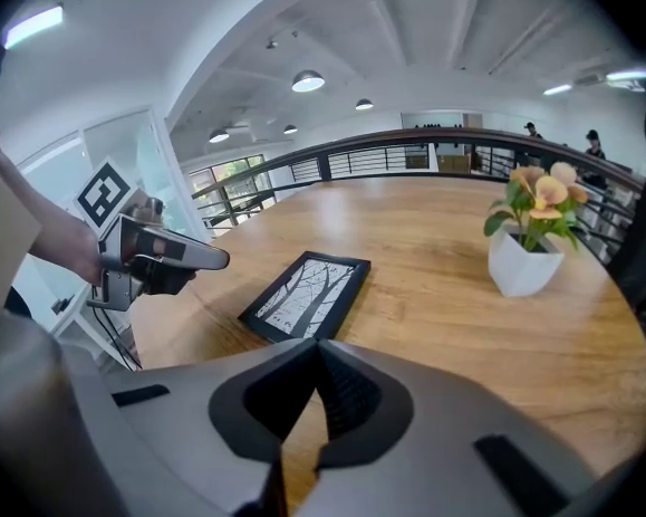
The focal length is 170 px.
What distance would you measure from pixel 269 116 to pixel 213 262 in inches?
245.18

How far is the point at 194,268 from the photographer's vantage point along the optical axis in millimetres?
163

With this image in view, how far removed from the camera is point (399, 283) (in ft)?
0.662

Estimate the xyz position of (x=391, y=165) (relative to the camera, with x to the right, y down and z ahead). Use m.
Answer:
(2.294, -3.092, 5.029)

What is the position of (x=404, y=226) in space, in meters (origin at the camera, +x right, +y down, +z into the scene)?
(0.164, -0.065, 0.319)

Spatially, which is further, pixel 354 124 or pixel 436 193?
pixel 354 124

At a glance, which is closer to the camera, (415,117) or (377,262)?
(377,262)

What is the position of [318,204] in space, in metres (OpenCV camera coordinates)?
(-0.014, -0.179, 0.548)

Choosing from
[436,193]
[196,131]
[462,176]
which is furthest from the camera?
[196,131]

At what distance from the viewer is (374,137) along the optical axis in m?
0.766

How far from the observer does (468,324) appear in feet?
0.438

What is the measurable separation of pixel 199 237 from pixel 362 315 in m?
2.694

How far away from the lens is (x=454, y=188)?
485mm

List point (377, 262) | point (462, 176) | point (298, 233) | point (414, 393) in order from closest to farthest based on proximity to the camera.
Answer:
point (414, 393) < point (377, 262) < point (298, 233) < point (462, 176)

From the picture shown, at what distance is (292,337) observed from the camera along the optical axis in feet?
0.513

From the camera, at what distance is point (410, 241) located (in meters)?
0.272

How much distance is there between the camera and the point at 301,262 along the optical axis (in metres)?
0.265

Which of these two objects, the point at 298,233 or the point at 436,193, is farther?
the point at 436,193

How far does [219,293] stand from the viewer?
25.1cm

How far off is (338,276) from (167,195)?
3.024m

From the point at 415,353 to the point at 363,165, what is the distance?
20.843ft

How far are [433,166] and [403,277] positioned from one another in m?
5.636

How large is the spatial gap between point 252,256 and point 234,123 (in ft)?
17.997
